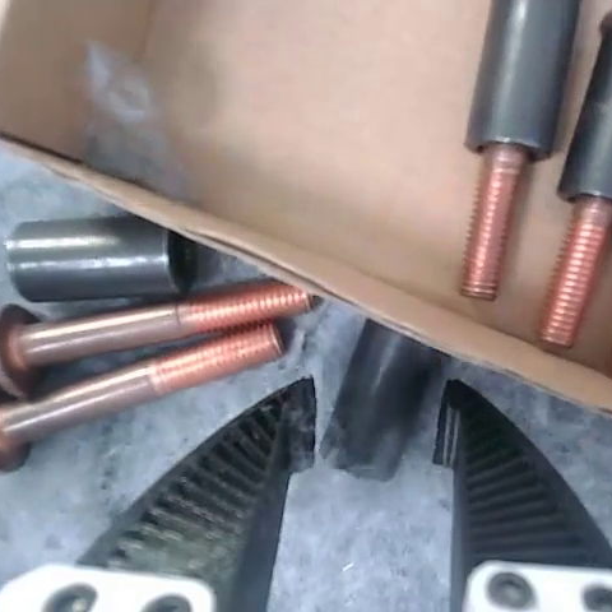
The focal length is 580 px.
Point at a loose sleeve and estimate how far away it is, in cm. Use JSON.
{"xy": [93, 259], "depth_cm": 13.1}
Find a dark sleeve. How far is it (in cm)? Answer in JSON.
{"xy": [380, 383], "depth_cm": 13.4}
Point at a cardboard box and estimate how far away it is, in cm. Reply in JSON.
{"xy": [269, 78], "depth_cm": 13.9}
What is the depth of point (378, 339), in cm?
13.4
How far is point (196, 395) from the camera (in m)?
0.145
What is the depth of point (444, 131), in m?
0.138
